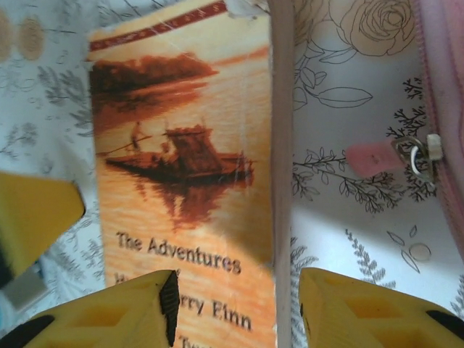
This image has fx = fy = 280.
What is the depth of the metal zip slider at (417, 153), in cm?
7.5
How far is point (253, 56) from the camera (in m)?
0.098
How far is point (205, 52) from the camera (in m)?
0.109
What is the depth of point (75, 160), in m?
0.187
